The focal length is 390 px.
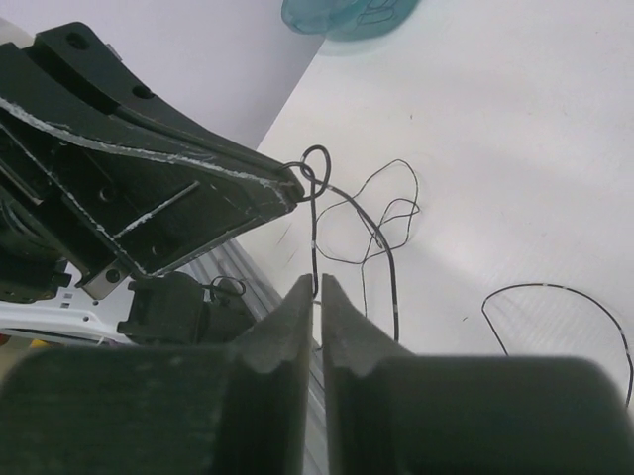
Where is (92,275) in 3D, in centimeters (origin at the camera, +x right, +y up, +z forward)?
(-9.5, -1.4, 16.2)

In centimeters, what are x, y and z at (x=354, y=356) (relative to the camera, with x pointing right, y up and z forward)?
(0.7, -2.1, 7.2)

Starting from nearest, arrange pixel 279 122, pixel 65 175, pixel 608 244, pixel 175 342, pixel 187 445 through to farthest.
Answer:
pixel 187 445 → pixel 65 175 → pixel 608 244 → pixel 175 342 → pixel 279 122

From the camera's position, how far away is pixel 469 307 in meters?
0.329

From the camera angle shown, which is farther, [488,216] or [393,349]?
[488,216]

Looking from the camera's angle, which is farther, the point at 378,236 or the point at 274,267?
the point at 274,267

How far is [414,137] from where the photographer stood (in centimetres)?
44.4

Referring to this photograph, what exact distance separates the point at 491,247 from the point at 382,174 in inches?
6.60

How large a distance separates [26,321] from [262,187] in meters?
0.392

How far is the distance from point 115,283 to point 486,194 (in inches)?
12.41

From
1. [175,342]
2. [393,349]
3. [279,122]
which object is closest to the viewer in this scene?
[393,349]

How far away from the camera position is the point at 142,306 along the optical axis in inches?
16.24

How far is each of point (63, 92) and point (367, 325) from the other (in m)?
0.137

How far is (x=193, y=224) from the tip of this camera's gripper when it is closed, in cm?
5.5

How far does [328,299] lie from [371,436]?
2.97 inches

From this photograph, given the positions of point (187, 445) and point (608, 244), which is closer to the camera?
point (187, 445)

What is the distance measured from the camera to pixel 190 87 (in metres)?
0.637

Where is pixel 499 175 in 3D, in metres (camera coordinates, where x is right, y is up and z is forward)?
(0.167, 0.062, 0.354)

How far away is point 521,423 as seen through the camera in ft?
0.098

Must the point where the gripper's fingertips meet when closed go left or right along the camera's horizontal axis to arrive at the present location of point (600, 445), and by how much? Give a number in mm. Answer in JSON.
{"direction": "right", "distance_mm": 23}

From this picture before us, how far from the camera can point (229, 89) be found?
2.194 feet

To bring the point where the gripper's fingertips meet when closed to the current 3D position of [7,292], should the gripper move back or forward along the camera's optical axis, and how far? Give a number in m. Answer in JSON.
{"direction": "forward", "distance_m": 0.104}

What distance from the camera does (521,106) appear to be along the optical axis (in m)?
0.365

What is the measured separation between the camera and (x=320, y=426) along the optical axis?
390mm

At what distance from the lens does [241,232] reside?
0.485 ft

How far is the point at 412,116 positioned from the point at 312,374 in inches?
12.57

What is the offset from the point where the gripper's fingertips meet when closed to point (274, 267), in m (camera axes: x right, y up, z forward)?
(-0.059, -0.017, 0.390)
